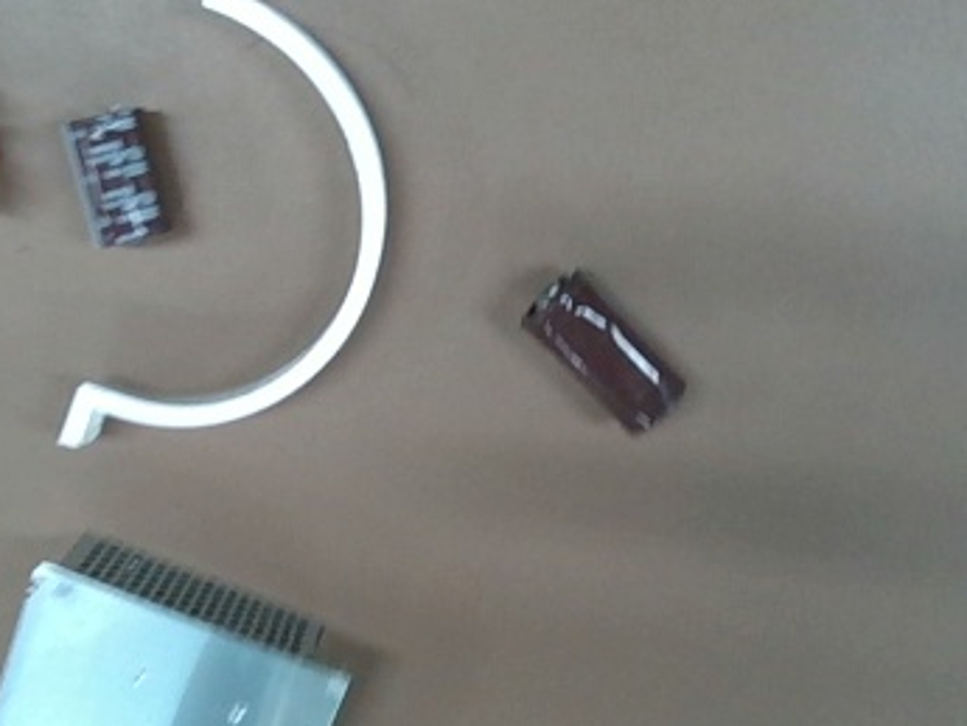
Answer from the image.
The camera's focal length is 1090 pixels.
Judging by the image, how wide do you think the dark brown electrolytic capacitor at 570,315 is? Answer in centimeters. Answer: About 2.6 cm
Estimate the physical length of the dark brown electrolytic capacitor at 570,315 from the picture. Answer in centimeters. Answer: About 6.7 cm
